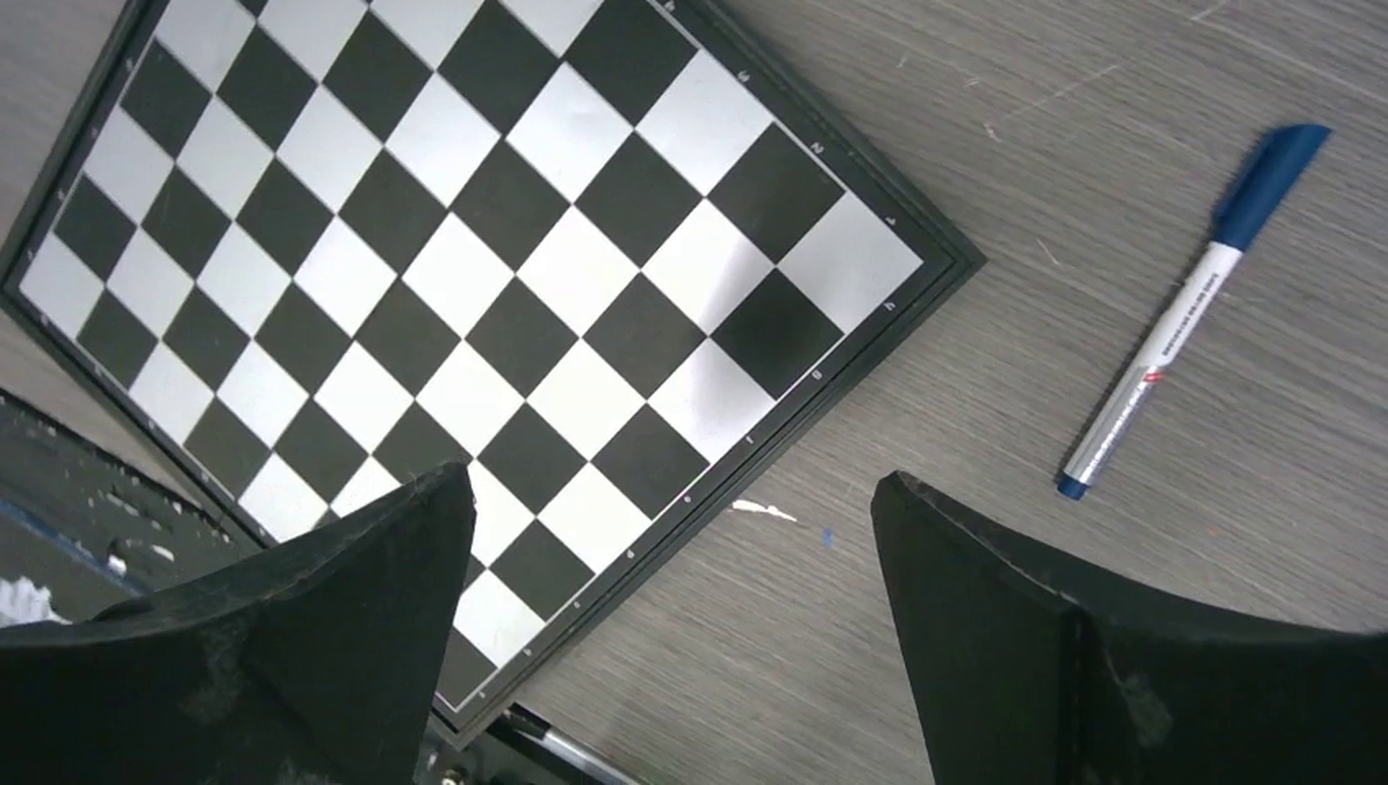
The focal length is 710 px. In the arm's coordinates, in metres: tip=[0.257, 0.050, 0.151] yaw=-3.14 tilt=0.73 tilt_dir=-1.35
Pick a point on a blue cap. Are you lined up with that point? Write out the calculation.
Blue cap: pixel (1288, 148)
Spot straight below the gripper: (739, 394)
Gap right in the picture: about 0.175 m
Gap up in the picture: about 0.086 m
Picture right, in the arm's axes = (cos(yaw), sin(yaw)) = (cos(-3.14), sin(-3.14)) = (-1.000, -0.002)
Picture up, in the arm's axes = (-sin(yaw), cos(yaw)) = (0.002, -1.000)
Move = gap right * picture right + gap up * picture up = 0.175 * (-1.000, -0.002) + 0.086 * (0.002, -1.000) = (-0.175, -0.086) m
New position = tip + move = (0.257, 0.050) + (-0.175, -0.086) = (0.082, -0.036) m
Distance to move = sqrt((-0.175)^2 + (-0.086)^2) = 0.195 m
Lined up (within 0.02 m)? 0.195 >= 0.02, so no
